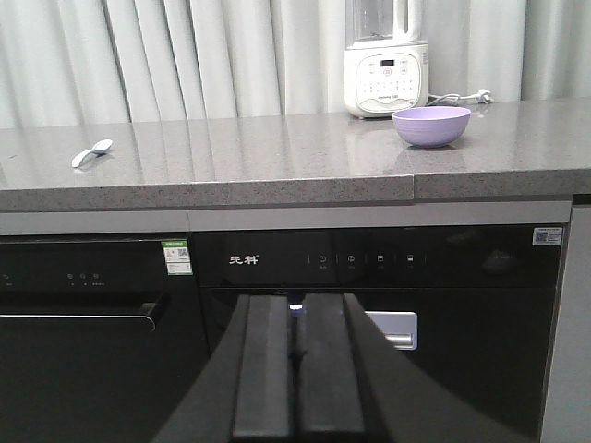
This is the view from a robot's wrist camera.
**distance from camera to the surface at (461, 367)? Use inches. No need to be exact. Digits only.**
32

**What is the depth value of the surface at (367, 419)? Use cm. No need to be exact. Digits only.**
7

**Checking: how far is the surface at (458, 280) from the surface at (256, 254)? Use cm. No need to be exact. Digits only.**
34

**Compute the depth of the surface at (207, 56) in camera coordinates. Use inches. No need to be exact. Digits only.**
51

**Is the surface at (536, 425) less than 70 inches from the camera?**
yes

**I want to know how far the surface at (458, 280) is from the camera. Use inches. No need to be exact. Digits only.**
30

